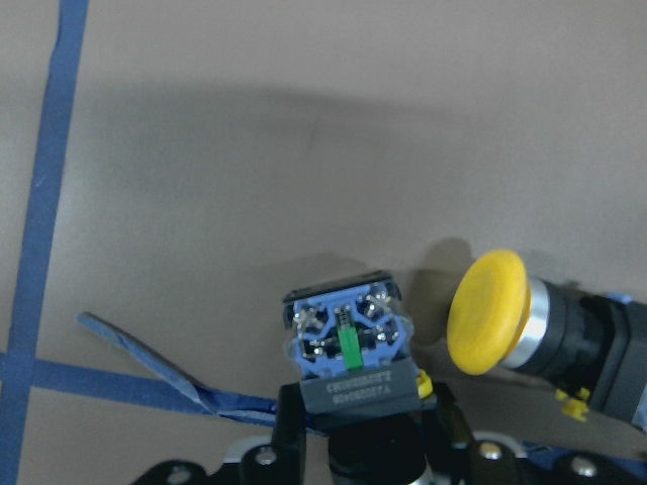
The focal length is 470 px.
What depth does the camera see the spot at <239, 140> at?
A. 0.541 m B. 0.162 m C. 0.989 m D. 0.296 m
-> B
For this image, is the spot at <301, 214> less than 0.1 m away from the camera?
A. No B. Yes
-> A
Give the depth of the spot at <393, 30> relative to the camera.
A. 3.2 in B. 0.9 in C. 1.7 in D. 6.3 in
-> D
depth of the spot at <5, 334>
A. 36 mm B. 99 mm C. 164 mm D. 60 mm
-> C
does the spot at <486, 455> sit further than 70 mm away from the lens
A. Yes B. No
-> A
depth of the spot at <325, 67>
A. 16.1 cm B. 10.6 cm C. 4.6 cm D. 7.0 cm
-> A
